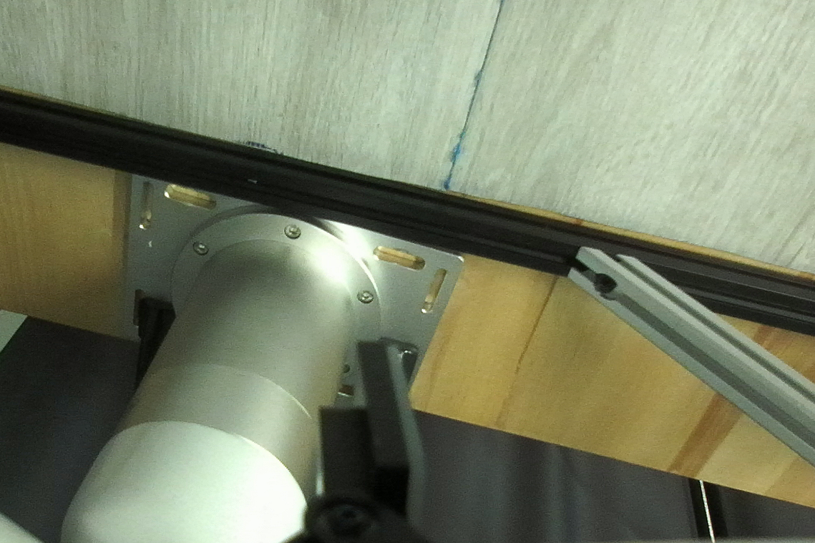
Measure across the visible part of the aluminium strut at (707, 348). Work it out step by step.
Real size ≈ 2.8 cm
Opposite edges: (690, 372), (727, 323)
Apparent size = √((727 - 690)² + (372 - 323)²) = 61 px
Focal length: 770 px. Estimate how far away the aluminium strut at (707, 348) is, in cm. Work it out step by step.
Distance = focal length · real size / apparent size = 770 · 2.8 / 61 = 35.3 cm
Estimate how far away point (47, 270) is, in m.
0.49
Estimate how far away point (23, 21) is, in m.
0.38
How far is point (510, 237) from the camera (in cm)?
39.1
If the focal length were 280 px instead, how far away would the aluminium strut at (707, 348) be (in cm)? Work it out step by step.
Distance = focal length · real size / apparent size = 280 · 2.8 / 61 = 12.9 cm
